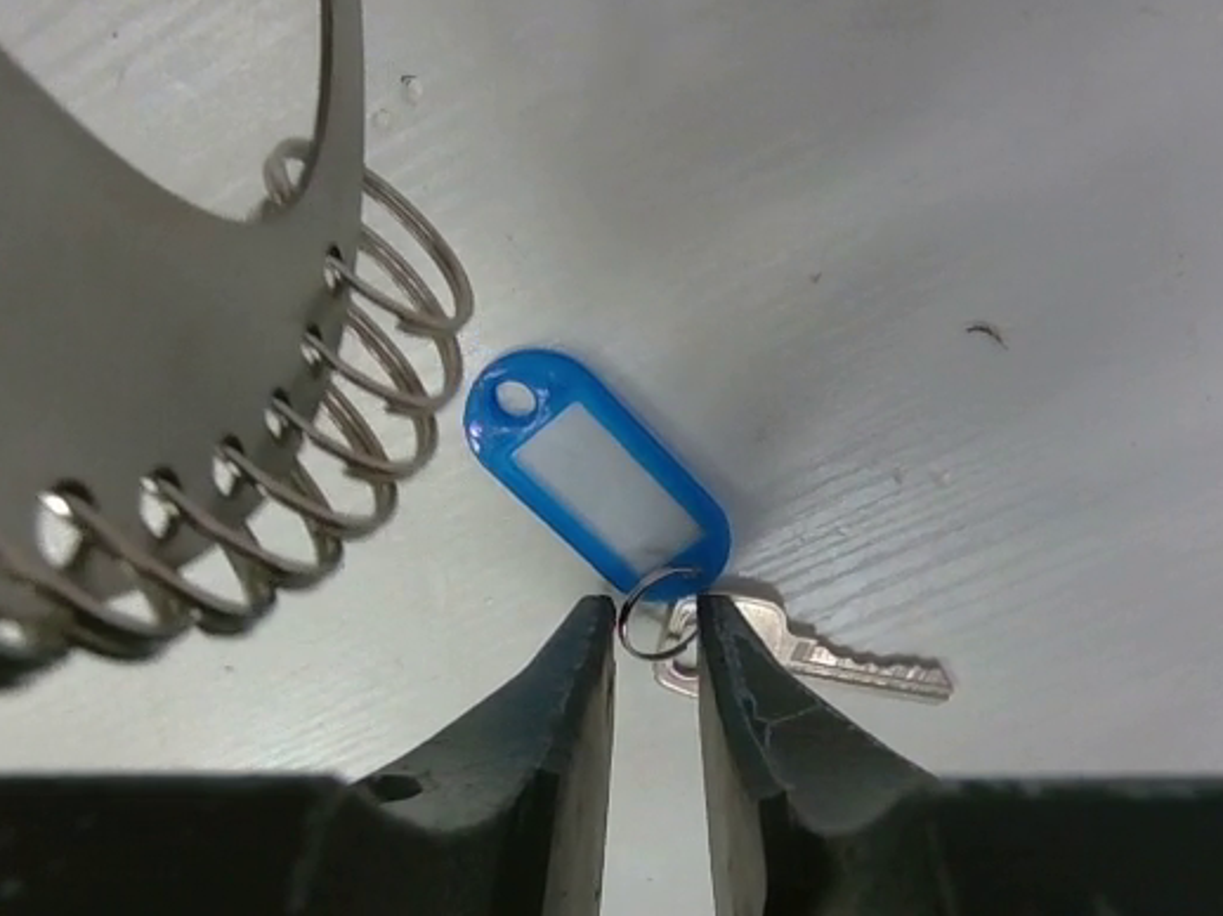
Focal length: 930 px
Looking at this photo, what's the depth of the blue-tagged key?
The camera's distance to the blue-tagged key comes out to 13.5 cm.
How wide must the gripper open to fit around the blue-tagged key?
The true width of the blue-tagged key is 2.1 cm.
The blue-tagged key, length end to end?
Based on the photo, the length of the blue-tagged key is estimated at 4.9 cm.
